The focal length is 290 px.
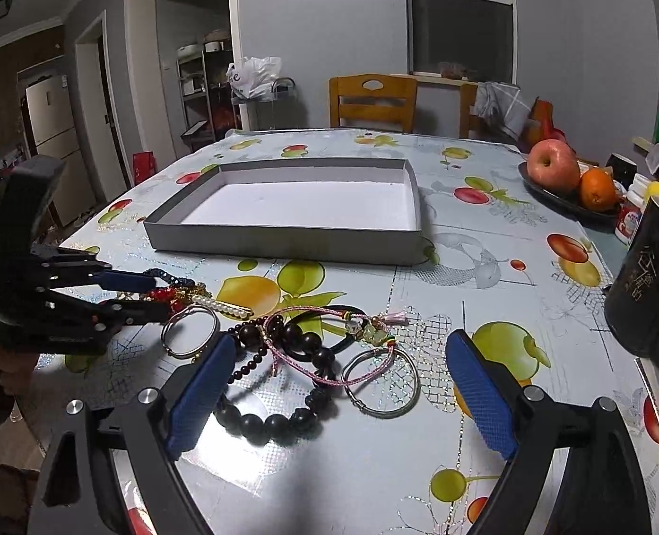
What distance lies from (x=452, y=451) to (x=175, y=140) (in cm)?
290.5

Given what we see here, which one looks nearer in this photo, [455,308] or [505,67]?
[455,308]

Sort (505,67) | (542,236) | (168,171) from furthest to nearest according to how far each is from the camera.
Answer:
(505,67) → (168,171) → (542,236)

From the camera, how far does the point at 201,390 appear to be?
8.4cm

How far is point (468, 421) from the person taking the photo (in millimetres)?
136

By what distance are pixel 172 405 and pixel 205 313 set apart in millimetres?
160

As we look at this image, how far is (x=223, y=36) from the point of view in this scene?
190.8cm

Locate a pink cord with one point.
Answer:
(326, 381)

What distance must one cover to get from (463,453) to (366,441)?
0.178 feet

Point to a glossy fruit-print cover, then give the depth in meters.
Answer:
(483, 251), 0.263 meters

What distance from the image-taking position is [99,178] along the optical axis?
8.060 feet

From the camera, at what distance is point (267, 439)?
0.139m

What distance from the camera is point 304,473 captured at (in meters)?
0.123

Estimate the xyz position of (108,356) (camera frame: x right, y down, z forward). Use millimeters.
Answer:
(-182, 75, 181)

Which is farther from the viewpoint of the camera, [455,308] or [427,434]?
[455,308]

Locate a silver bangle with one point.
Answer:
(382, 385)

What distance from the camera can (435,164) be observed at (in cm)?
47.1

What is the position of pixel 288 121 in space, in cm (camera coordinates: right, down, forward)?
(-23.5, -81.0, 146.4)

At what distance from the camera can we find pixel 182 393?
75 mm

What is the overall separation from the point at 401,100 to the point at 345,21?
50.0 cm

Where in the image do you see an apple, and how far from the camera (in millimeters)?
(554, 166), 301 millimeters
